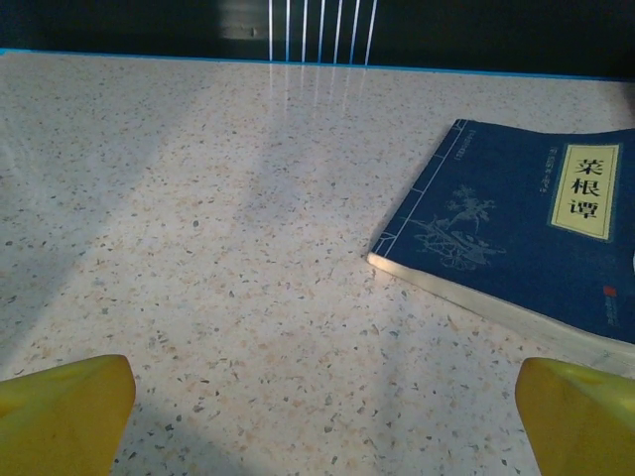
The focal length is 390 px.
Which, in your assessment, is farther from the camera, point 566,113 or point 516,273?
point 566,113

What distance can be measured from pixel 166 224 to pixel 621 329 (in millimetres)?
241

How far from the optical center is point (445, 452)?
0.495 ft

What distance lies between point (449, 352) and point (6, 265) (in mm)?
229

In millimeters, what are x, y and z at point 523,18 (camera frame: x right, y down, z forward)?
(233, -248, 432)

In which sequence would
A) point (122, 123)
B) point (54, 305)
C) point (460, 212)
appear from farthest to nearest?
point (122, 123) > point (460, 212) > point (54, 305)

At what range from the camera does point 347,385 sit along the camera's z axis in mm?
167

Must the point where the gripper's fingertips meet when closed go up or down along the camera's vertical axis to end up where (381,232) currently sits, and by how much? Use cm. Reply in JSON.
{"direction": "up", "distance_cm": 3.7}

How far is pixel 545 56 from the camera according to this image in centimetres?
46.3

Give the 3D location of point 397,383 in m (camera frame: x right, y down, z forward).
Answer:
(0.035, 0.064, 0.170)

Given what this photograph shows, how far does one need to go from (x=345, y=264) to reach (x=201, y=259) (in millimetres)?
79

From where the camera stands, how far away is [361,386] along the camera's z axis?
0.549ft

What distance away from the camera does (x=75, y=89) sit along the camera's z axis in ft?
1.12

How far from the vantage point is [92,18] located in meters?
0.41

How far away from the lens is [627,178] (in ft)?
0.81

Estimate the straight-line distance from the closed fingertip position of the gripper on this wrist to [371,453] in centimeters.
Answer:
7.7

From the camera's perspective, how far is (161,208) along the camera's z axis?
0.24 meters

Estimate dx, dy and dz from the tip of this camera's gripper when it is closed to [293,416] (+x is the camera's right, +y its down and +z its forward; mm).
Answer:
(-11, 39, 63)

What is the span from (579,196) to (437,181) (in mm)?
90

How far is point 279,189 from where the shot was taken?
259mm

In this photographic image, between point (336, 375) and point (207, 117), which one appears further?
point (207, 117)

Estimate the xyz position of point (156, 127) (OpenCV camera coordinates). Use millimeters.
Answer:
(-128, -88, 305)

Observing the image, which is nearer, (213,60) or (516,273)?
(516,273)

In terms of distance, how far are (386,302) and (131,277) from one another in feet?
0.44

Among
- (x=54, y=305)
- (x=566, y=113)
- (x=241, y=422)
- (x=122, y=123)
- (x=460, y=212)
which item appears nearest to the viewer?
(x=241, y=422)

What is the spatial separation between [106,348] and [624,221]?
0.29 metres

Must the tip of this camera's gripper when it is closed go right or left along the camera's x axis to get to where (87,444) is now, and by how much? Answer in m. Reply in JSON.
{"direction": "left", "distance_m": 0.048}
